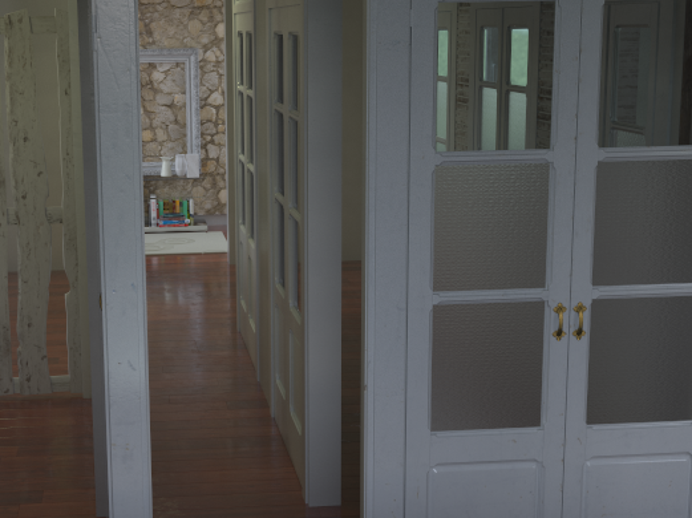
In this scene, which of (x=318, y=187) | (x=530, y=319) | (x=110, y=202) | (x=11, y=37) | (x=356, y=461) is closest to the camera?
(x=110, y=202)

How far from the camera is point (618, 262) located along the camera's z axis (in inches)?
148

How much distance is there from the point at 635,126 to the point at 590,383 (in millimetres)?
813

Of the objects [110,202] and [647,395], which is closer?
[110,202]

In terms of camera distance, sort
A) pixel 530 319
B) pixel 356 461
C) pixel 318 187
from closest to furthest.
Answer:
1. pixel 530 319
2. pixel 318 187
3. pixel 356 461

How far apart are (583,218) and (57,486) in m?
2.71

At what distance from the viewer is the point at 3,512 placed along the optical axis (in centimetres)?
485

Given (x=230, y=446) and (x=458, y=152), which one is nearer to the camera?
(x=458, y=152)

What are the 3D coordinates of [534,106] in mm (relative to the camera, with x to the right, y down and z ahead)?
(563, -458, 3619)

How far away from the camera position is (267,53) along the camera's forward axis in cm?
579

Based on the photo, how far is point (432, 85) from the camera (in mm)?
3532

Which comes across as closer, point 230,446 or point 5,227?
point 230,446

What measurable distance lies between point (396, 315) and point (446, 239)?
0.28m

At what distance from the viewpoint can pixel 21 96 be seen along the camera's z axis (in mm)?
6050

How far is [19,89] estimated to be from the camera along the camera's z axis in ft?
19.8

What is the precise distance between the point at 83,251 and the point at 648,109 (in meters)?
3.46

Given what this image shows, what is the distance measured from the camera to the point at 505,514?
386 cm

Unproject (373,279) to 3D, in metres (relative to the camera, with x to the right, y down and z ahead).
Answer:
(0.08, 0.06, 3.62)

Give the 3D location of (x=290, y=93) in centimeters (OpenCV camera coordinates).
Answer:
(-25, -73, 522)

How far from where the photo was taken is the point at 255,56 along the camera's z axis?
6.38 m

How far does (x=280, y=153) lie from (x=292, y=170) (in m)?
0.52

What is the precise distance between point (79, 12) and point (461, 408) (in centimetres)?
209

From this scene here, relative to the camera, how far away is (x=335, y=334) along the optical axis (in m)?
4.87
